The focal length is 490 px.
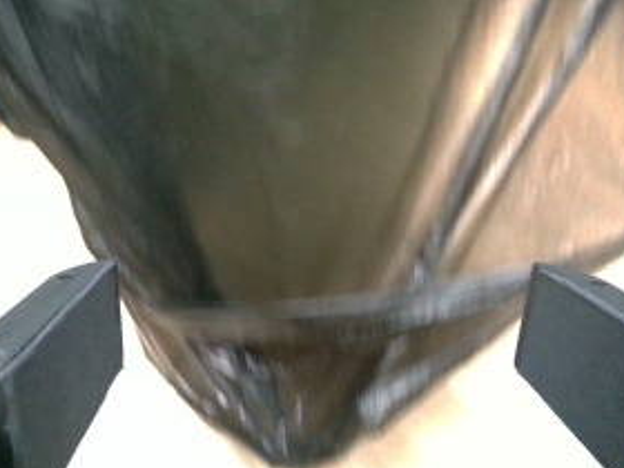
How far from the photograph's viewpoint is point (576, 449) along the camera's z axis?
189mm

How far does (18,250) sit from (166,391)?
0.399 ft

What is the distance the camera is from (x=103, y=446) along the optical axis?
180 millimetres

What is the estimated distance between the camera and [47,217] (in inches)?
10.40

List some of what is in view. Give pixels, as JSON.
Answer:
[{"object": "bag", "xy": [301, 257]}]

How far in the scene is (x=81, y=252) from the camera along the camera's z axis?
24.7 cm

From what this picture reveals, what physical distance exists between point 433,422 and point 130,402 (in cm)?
12.4

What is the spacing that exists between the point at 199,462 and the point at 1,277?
0.144 meters

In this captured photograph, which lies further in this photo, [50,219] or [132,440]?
[50,219]

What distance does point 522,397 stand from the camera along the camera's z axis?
0.203 m

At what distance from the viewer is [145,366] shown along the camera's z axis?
0.205 metres

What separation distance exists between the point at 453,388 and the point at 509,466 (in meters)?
0.034

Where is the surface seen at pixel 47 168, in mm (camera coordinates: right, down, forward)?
(-168, -42, 295)

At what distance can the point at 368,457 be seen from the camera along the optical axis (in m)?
0.184

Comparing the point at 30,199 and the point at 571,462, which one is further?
the point at 30,199

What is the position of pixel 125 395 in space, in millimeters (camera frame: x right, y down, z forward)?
(-78, 68, 196)

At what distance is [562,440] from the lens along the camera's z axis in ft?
0.630
